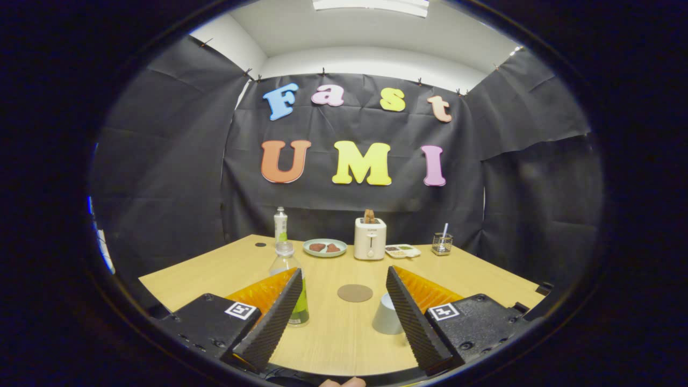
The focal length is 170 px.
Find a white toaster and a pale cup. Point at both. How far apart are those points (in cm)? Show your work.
White toaster: pixel (370, 238), depth ~ 65.4 cm
Pale cup: pixel (387, 316), depth ~ 22.0 cm
Gap across the image ~ 5.2 cm
Depth gap = 65.4 - 22.0 = 43.4 cm
Total distance = sqrt(gap across the image**2 + depth gap**2) = sqrt(5.2**2 + 43.4**2) = 43.7 cm
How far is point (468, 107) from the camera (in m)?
0.981
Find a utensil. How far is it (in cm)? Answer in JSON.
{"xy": [442, 243], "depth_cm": 68.4}
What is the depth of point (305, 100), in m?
1.011
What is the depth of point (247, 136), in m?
0.943
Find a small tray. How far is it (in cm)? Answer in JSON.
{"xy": [402, 251], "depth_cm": 72.3}
